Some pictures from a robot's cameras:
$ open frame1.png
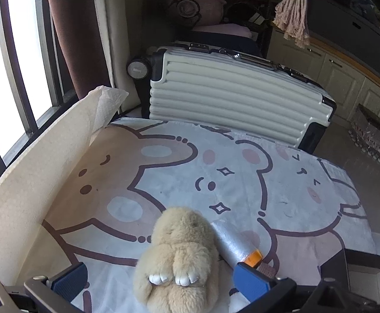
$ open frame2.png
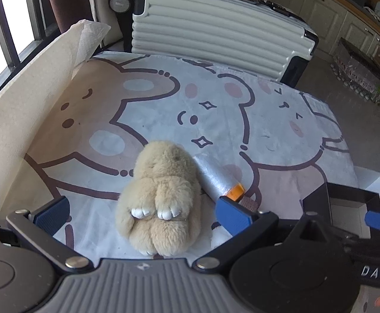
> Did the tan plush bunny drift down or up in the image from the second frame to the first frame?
down
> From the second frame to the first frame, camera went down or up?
up
